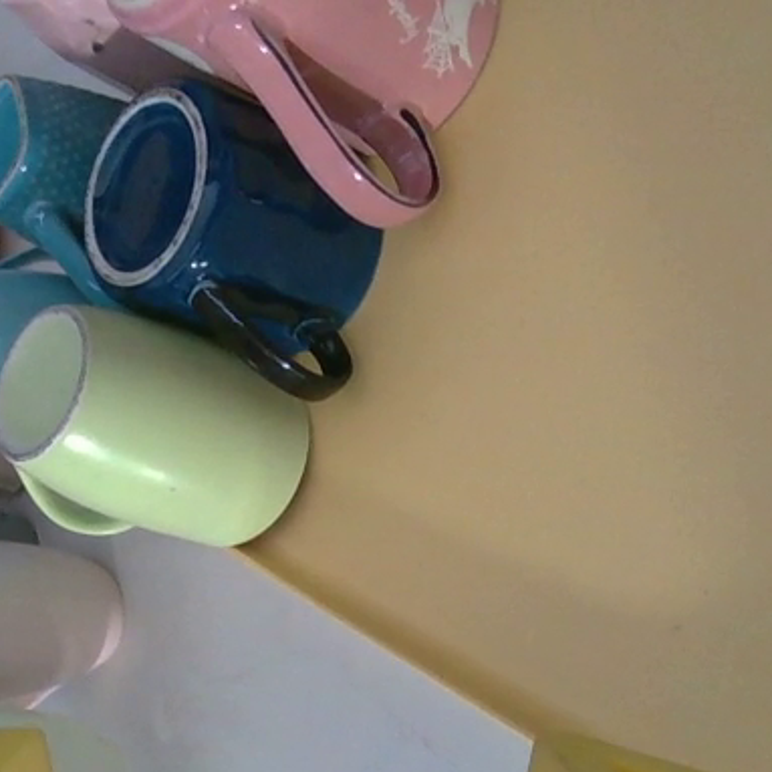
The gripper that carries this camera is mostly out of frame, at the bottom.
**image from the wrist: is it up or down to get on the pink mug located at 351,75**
up

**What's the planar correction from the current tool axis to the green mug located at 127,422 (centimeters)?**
left by 5.4, down by 3.0

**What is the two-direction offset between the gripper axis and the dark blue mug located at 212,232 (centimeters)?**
left by 2.5, up by 2.8

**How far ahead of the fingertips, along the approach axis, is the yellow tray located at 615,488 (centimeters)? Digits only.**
14.9

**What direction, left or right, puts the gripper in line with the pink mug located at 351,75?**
right

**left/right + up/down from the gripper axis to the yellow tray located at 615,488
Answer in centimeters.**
right by 10.1, down by 3.8

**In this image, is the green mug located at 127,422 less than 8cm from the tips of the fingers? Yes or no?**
No.

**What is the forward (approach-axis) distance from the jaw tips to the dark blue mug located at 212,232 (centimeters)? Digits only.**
20.4

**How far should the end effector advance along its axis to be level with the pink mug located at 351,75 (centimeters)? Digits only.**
22.2

